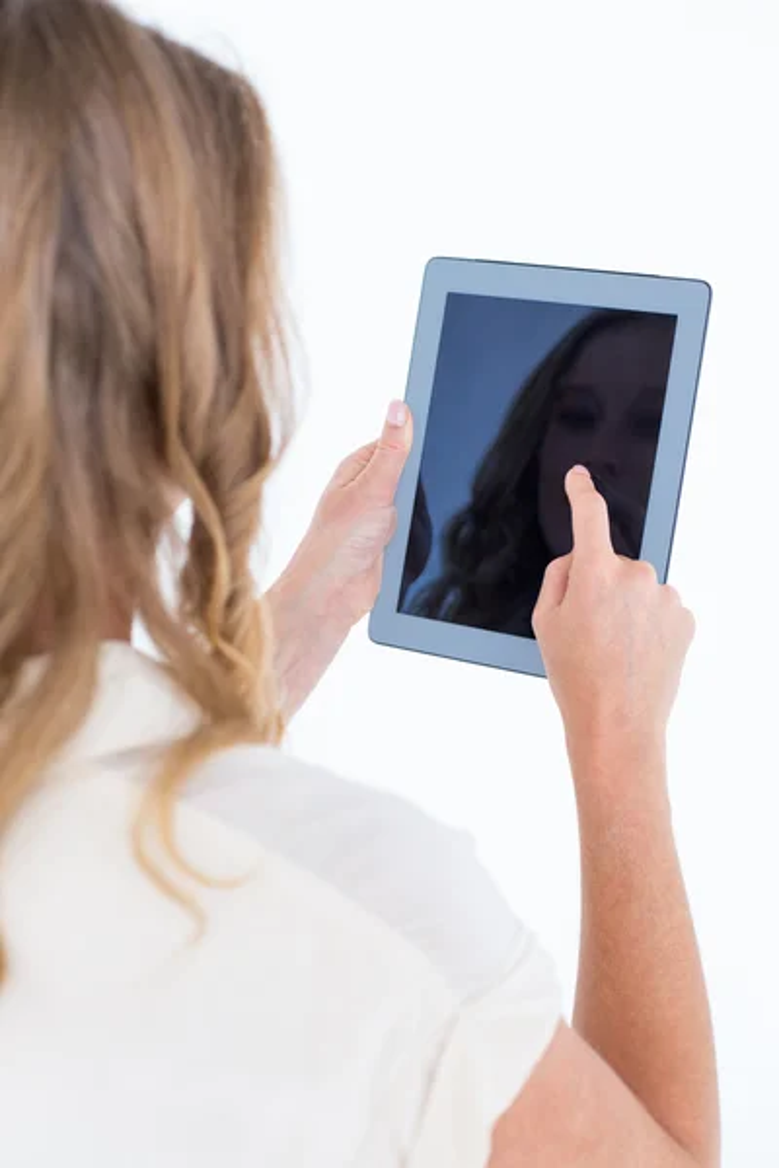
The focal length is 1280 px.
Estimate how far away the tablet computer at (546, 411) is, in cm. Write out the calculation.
Opposite edges: (569, 268), (509, 671)
Physical size ≈ 30.4 cm
Size in the image = √((569 − 509)² + (671 − 268)²) = 407 px
Distance from the camera = focal length × physical size ÷ size in the image = 1280 × 30.4 ÷ 407 = 95.6 cm
